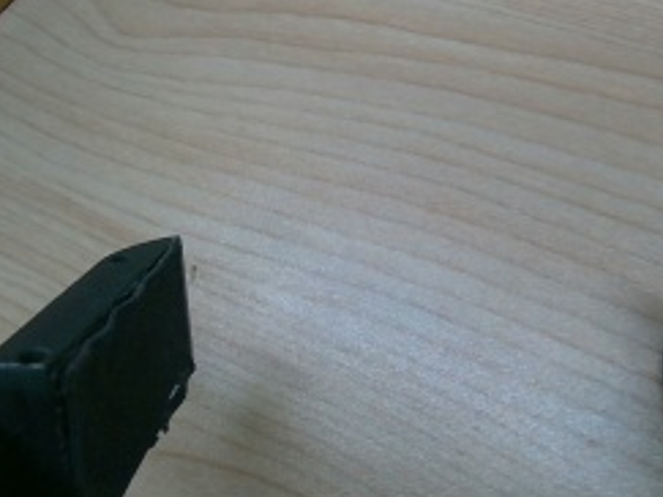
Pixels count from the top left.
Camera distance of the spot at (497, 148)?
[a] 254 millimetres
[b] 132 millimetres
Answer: b
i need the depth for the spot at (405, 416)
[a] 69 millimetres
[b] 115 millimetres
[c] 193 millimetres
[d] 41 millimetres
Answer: b
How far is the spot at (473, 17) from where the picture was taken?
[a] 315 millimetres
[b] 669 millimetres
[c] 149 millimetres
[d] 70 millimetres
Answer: c
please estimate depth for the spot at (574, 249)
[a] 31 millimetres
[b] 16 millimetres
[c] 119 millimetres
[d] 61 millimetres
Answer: c
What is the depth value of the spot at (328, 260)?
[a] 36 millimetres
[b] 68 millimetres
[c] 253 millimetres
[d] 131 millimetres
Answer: d
